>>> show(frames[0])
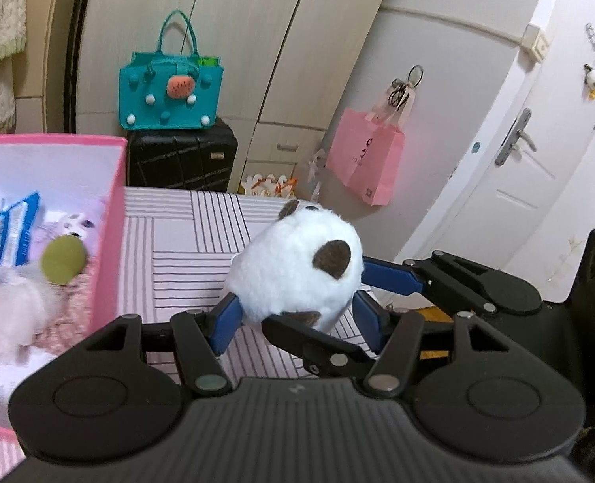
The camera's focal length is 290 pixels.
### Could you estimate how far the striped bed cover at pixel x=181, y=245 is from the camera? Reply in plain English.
Close to 13.3 in.

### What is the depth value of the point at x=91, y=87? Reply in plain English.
It's about 27.0 in away.

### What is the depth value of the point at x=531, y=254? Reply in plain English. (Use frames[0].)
50.1 in or so.

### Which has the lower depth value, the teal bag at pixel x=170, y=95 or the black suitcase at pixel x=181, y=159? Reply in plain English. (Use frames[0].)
I'd say the teal bag.

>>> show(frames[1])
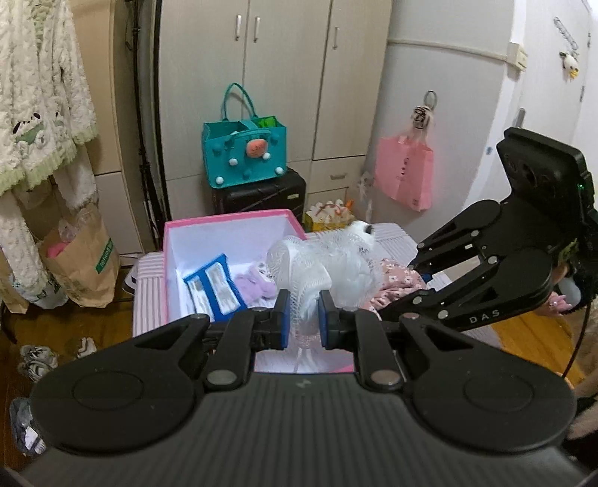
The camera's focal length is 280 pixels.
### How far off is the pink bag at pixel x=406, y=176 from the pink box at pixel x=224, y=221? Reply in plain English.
Around 37.2 in.

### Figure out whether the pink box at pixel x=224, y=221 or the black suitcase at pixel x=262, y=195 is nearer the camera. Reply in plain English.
The pink box sits closer.

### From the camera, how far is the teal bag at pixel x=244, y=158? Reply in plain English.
37.4 in, roughly.

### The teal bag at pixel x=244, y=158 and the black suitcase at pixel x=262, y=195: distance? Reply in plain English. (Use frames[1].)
Somewhere around 6.1 in.

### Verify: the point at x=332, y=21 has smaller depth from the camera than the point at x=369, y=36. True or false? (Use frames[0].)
true

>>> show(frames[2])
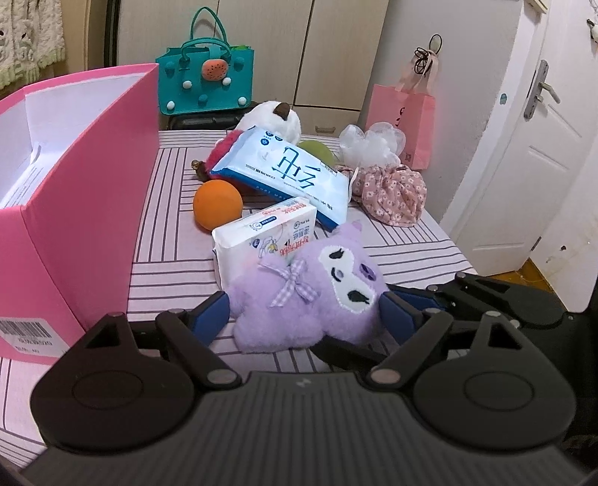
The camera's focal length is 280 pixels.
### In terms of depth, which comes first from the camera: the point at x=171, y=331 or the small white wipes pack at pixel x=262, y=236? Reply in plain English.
Going with the point at x=171, y=331.

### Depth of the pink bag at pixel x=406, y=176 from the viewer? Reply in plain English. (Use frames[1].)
I'd say 45.1 in.

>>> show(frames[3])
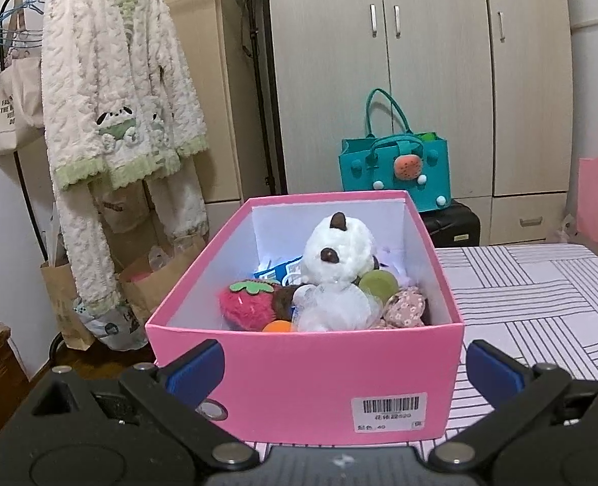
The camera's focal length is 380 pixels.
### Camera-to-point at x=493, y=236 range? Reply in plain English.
Around 49.4 in.

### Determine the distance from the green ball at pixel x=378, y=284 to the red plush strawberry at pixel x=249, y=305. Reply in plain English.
Roughly 5.0 in in a straight line.

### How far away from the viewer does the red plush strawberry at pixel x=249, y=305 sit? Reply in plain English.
14.3 in, roughly.

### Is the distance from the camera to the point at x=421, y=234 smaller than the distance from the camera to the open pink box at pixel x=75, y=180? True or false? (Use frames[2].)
false

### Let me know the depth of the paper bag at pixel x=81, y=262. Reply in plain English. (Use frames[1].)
It's 30.3 in away.

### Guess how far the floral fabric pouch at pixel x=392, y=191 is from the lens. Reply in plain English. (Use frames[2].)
Maybe 10.7 in.

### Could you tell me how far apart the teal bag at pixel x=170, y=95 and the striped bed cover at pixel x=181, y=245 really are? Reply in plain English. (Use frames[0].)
It comes to 22.1 in.

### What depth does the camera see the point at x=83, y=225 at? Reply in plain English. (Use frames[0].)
Maybe 9.7 in.

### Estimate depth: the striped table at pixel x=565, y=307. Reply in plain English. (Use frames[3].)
About 14.2 in.

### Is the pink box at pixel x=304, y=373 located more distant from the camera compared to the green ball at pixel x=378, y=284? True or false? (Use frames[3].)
false

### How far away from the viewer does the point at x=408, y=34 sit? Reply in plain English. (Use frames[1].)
Close to 39.6 in.

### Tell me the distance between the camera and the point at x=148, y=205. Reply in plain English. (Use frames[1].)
It's 50.3 in away.

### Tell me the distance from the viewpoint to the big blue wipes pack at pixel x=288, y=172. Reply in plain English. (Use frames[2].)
9.7 in from the camera.

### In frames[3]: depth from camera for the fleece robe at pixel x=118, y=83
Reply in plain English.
Roughly 32.4 in.

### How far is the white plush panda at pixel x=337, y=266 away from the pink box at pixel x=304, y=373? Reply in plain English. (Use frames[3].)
~6.1 in

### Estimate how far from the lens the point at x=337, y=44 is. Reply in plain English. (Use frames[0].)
Looks like 38.4 in.

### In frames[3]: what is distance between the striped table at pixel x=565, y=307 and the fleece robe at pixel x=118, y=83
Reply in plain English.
Roughly 40.2 in in a straight line.

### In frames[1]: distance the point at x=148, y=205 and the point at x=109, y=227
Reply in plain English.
My estimate is 9.8 in.

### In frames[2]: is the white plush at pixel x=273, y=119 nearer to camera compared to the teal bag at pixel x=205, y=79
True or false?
true

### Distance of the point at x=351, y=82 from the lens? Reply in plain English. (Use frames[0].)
I'd say 45.2 in.

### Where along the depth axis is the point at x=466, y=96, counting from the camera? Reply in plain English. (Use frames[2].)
Around 27.0 in.

